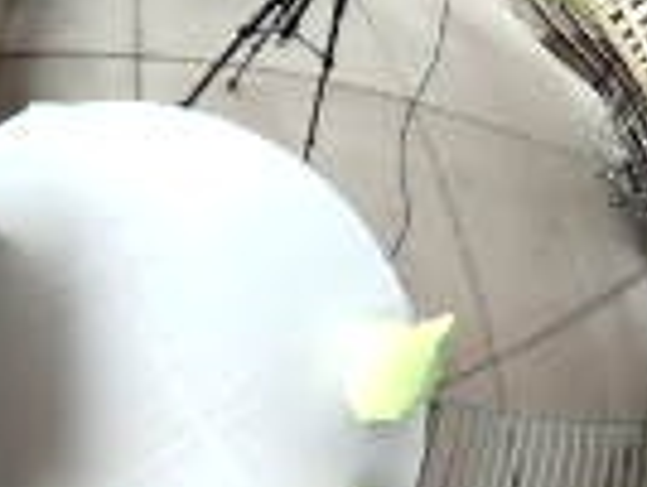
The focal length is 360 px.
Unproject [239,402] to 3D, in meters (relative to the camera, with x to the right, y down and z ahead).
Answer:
(-0.096, 0.183, 0.386)

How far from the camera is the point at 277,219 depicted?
0.511m

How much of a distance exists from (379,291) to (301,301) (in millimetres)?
134

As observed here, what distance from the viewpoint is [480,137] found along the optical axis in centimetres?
252.4

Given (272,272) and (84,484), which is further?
(272,272)

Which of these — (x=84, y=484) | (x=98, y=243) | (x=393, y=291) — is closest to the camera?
(x=84, y=484)

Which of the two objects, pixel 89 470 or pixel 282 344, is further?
pixel 282 344

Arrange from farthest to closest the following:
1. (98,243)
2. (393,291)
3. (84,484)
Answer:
(393,291) → (98,243) → (84,484)

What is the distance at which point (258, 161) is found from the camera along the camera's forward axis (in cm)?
53.2

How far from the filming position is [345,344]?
0.487m

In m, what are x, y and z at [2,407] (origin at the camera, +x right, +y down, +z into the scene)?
(-0.325, 0.155, 0.256)

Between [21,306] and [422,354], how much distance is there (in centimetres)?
47.8

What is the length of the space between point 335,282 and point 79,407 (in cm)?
36.5

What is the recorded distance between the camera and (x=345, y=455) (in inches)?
16.74

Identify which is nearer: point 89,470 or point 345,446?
point 89,470

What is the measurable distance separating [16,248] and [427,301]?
5.281ft

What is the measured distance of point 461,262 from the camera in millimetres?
1895

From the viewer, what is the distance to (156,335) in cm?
37.2

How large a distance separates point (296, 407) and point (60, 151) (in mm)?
444

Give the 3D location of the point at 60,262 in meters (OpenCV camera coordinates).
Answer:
(-0.291, 0.012, 0.344)

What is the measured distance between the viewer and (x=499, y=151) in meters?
2.586

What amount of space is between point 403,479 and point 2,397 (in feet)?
1.725

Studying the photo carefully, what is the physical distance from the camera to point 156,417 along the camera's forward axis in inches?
13.24
